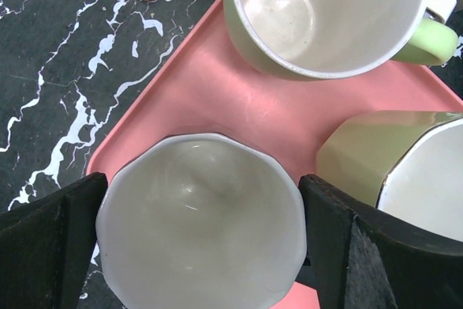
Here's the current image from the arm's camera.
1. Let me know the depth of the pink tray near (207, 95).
238 millimeters
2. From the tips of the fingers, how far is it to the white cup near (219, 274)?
40 millimeters
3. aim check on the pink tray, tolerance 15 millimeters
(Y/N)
N
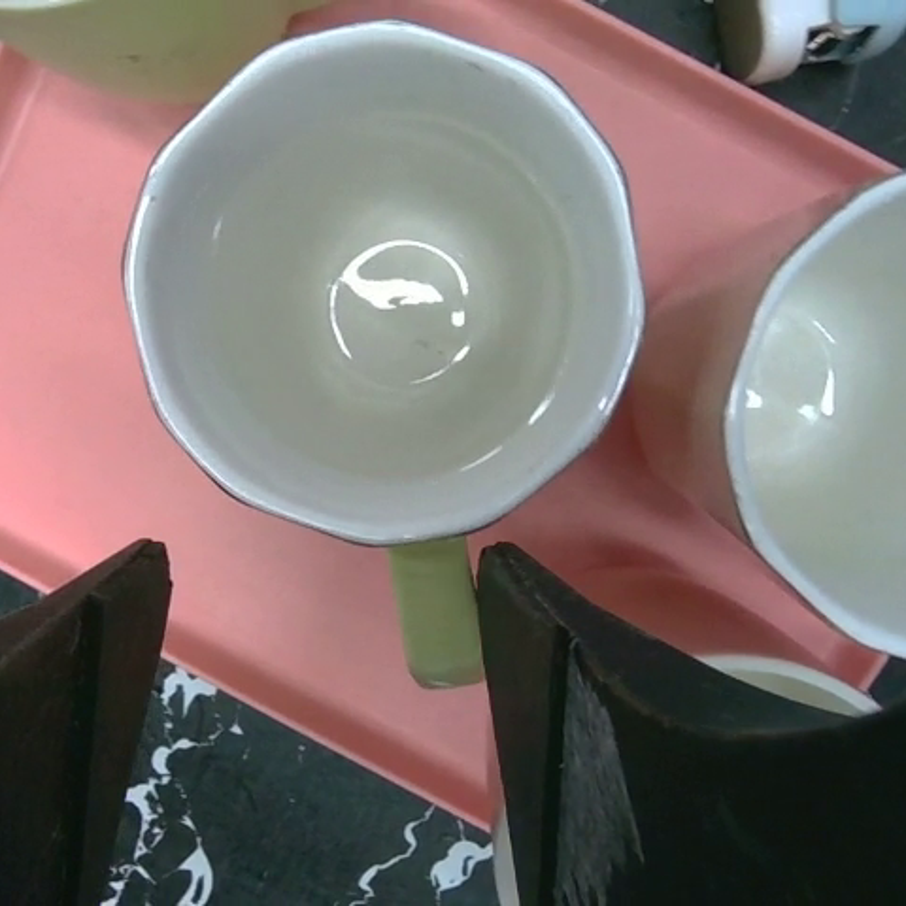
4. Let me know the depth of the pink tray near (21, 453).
258 millimeters
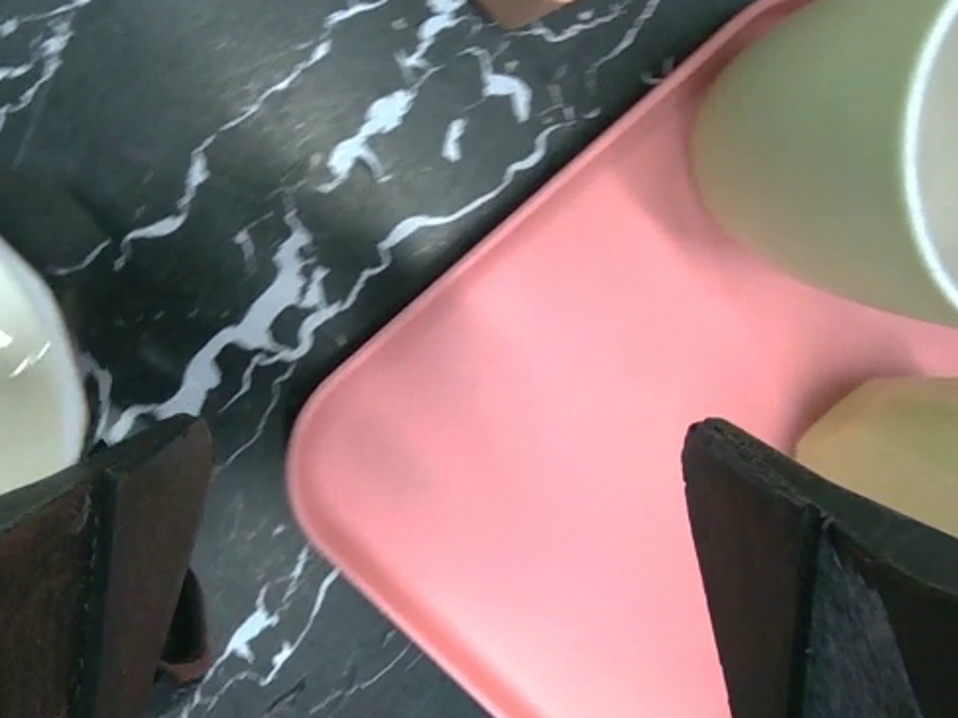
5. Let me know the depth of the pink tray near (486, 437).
250 millimeters
